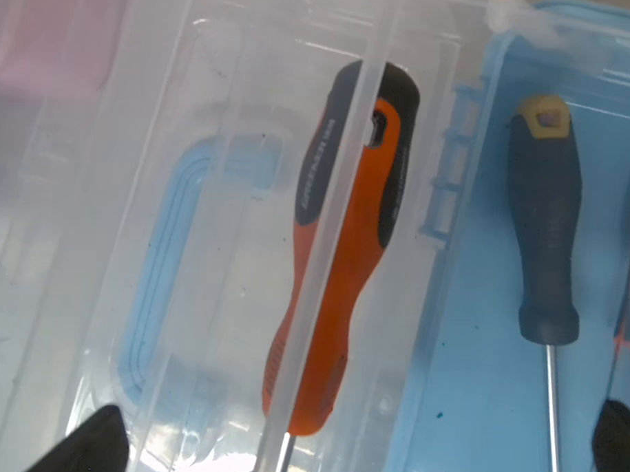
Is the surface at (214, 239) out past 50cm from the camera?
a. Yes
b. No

b. No

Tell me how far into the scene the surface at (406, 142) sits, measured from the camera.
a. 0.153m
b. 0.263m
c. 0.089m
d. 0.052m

a. 0.153m

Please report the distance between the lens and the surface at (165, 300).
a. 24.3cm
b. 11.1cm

a. 24.3cm

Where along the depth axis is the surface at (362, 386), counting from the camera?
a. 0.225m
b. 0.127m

a. 0.225m

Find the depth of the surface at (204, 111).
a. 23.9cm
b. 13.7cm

a. 23.9cm

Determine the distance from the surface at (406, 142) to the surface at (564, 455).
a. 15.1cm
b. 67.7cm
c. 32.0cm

a. 15.1cm

